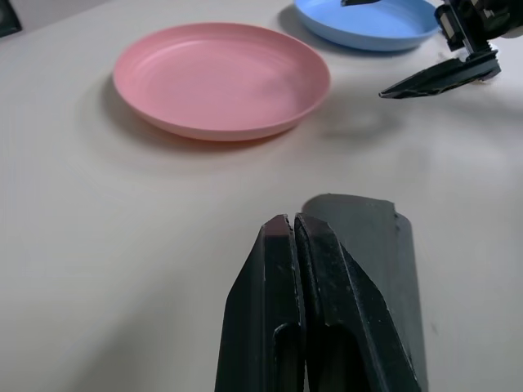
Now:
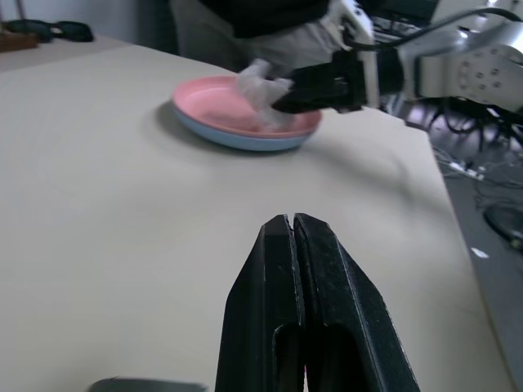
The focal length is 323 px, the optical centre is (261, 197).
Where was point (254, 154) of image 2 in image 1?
[381, 57]
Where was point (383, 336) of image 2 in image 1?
on the gripper
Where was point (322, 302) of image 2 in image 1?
on the gripper
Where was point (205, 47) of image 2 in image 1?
out of view
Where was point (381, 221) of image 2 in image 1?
[517, 122]
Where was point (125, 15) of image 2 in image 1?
out of view
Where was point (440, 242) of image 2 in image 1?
out of view
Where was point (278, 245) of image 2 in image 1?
on the gripper
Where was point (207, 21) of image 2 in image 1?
out of view
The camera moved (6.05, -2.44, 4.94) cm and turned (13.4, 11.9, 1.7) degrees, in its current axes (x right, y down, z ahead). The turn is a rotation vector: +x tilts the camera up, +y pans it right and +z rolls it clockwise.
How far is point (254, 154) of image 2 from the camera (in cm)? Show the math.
Match in image 1: (381, 57)
Lens distortion: small
Corrected for the turn = (381, 57) rotated by (-13.4, -11.9, -1.7) degrees = (301, 142)
Shift in x = 301 - 254 = 47 px
Pixels from centre = 301 - 261 = 40 px
Depth = (focal length * move right - pixels from centre * move ahead) / shift = (323 * 6.05 - 40 * 4.94) / 47 = (1954.15 - 197.6) / 47 = 1756.55 / 47 = 37.4 cm
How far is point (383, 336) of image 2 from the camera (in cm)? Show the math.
Match in image 1: it moves with the camera, so can't triangulate
Depth by eye ≈ 5.8 cm
